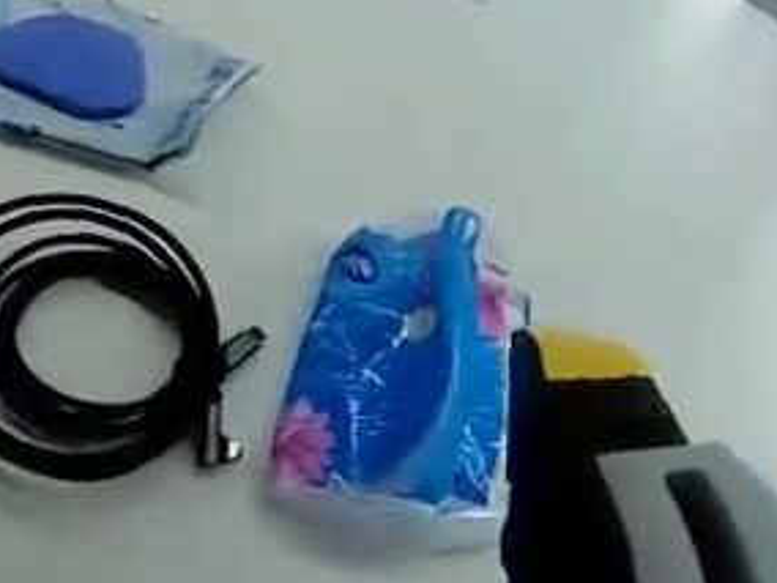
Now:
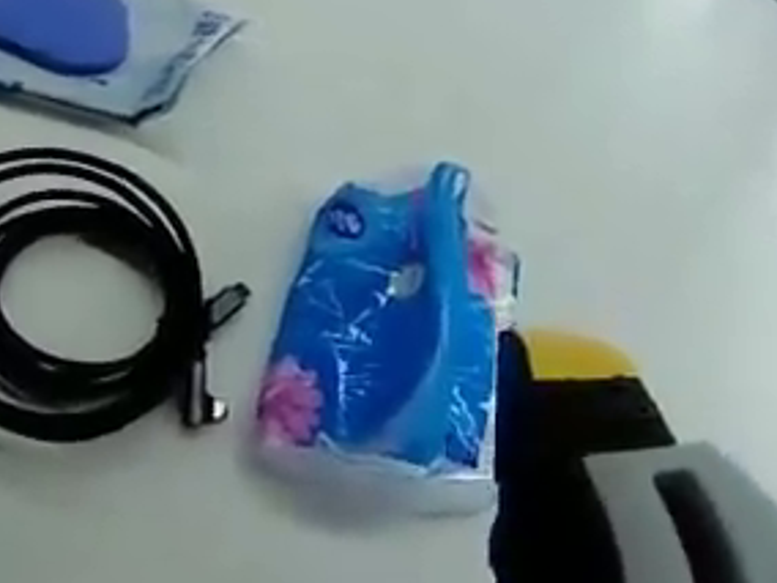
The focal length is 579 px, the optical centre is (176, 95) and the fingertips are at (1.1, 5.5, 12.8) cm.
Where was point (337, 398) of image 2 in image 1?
[350, 438]
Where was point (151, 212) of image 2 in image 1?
[168, 256]
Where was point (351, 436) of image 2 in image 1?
[364, 476]
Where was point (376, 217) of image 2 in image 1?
[389, 261]
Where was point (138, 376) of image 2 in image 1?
[153, 417]
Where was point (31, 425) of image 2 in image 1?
[48, 464]
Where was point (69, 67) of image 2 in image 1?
[87, 110]
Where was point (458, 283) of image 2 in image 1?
[469, 325]
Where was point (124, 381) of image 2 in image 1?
[140, 423]
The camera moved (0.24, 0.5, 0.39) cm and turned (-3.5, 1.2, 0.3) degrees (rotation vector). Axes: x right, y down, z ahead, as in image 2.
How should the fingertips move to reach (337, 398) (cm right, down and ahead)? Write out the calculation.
Same point in image 1: (350, 438)
Lens distortion: too large to triangulate
Estimated depth ≈ 17.9 cm
Right of the camera ≈ 5.7 cm
Down from the camera ≈ 10.7 cm
Offset = (right, down, depth) − fingertips = (5.7, 10.7, 17.9) − (1.1, 5.5, 12.8) = (4.6, 5.2, 5.1) cm
Would the fingertips close on that exact spot? no
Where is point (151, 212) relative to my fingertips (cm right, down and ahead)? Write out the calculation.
Same point in image 1: (168, 256)
Lens distortion: small
Without the rotation = (168, 256) rotated by (3.5, -1.2, -0.3) degrees = (157, 219)
Shift in y = 219 − 212 = 7 px, too small to triangulate
Estimated depth ≈ 23.6 cm
Right of the camera = (x − centre x) × depth / focal length = (151 − 176) × 23.6 / 579 = -1.0 cm
Down from the camera = (y − centre y) × depth / focal length = (212 − 95) × 23.6 / 579 = 4.8 cm
Offset = (right, down, depth) − fingertips = (-1.0, 4.8, 23.6) − (1.1, 5.5, 12.8) = (-2.1, -0.7, 10.8) cm
Would the fingertips close on that exact spot? no
